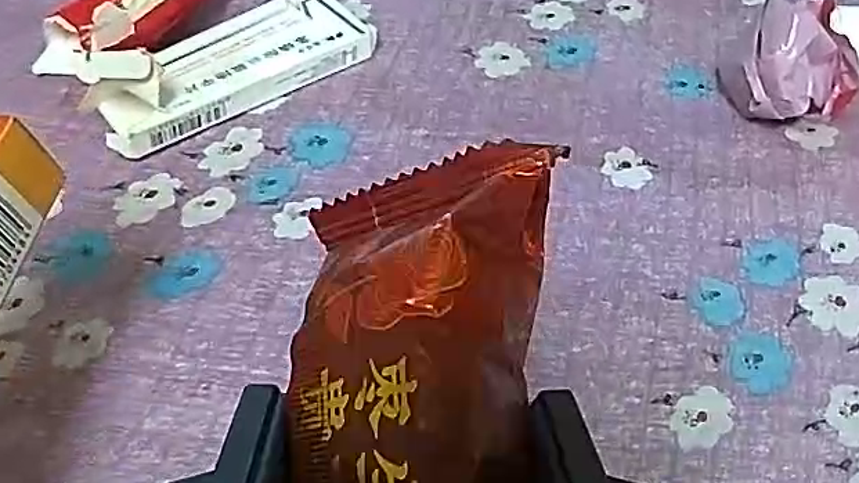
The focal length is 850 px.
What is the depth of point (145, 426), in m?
0.226
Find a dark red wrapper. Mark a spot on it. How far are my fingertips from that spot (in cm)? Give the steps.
Where the fingertips would meet: pixel (408, 424), depth ~ 12.9 cm
Dark red wrapper: pixel (418, 343), depth ~ 10.5 cm
Forward = object depth - fingertip depth = 10.5 - 12.9 = -2.4 cm
Right of the fingertips ~ 0.1 cm
Down from the fingertips ~ -1.7 cm
Distance = sqrt(forward**2 + right**2 + down**2) = sqrt((-2.4)**2 + 0.1**2 + (-1.7)**2) = 2.9 cm
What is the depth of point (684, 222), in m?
0.274
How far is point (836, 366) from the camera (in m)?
0.224
